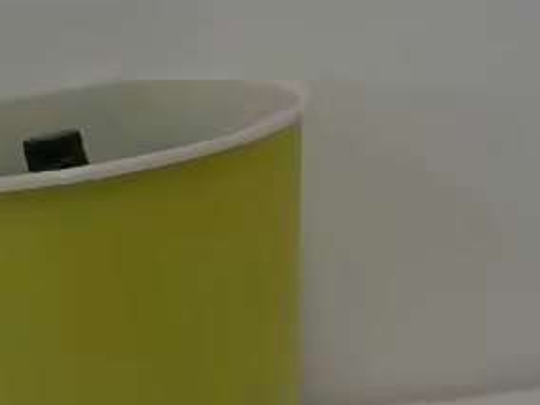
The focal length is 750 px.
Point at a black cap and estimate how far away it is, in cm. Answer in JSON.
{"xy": [56, 151], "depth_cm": 37.9}
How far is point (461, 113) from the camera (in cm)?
42.6
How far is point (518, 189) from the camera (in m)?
0.448
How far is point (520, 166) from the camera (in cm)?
44.2
